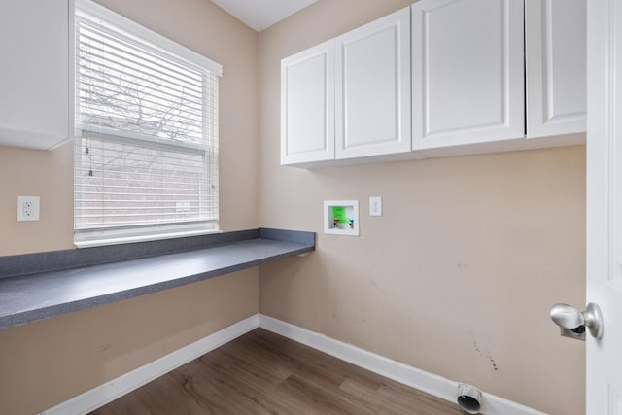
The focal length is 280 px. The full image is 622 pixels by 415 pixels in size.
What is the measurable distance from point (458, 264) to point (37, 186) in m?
2.23

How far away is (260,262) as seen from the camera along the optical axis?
1.68 meters

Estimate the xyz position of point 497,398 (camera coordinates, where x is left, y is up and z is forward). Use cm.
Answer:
(-99, -102, 147)

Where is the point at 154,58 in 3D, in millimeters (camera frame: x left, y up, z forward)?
(1024, 970, 1795)

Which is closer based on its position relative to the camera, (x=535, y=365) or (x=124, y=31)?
(x=535, y=365)

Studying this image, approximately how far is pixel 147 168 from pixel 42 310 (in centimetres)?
104

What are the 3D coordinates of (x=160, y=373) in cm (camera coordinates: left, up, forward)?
(98, -109, 180)

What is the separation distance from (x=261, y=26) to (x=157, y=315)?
96.4 inches

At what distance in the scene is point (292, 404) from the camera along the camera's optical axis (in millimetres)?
1569

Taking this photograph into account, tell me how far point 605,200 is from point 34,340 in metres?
2.18

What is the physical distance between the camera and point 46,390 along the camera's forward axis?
1.37 metres

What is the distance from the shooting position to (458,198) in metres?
1.56

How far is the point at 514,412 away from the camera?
1.42 meters

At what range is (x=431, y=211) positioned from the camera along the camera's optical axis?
1.65 m

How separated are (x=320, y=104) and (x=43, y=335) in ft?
6.37

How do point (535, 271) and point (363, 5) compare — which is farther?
point (363, 5)

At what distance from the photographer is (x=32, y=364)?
134 centimetres

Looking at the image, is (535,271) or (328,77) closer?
(535,271)

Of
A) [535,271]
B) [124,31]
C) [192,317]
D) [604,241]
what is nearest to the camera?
[604,241]

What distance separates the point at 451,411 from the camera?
4.95 feet

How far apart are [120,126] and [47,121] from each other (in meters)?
0.56

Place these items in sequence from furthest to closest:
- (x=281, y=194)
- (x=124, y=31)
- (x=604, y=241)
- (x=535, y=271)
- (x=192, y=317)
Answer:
(x=281, y=194)
(x=192, y=317)
(x=124, y=31)
(x=535, y=271)
(x=604, y=241)

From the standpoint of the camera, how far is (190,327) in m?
2.00
